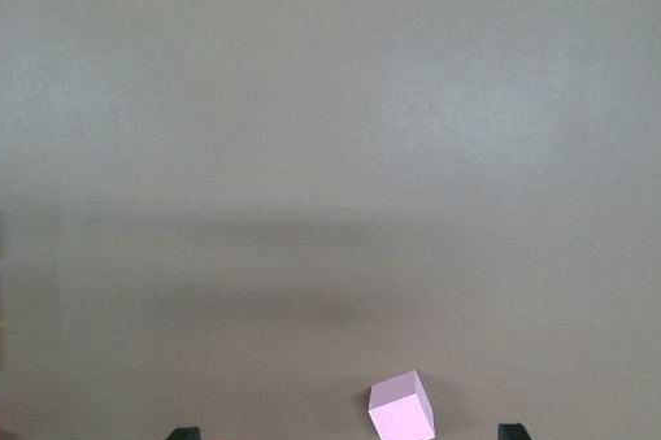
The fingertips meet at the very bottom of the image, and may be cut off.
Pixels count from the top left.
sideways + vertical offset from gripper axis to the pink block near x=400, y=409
3.2cm right / 16.9cm down

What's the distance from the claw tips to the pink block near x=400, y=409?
42.6cm

